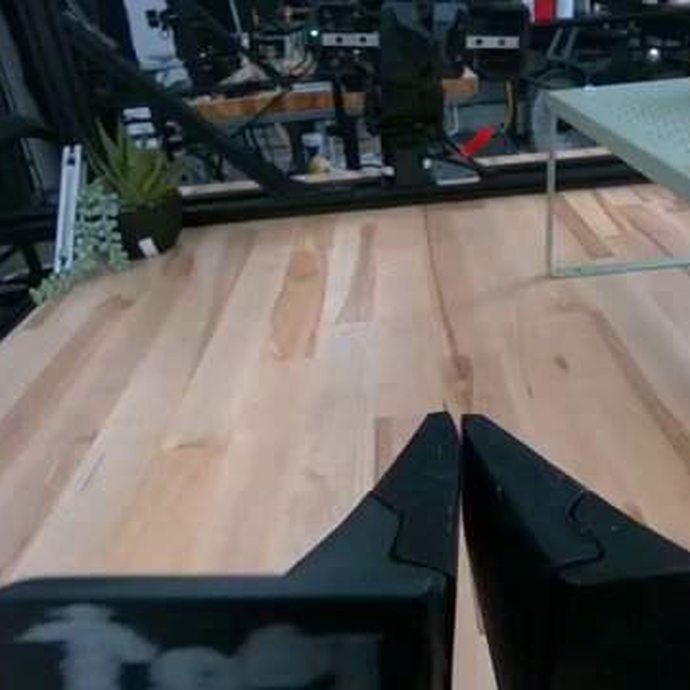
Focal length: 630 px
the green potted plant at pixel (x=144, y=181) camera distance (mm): 630
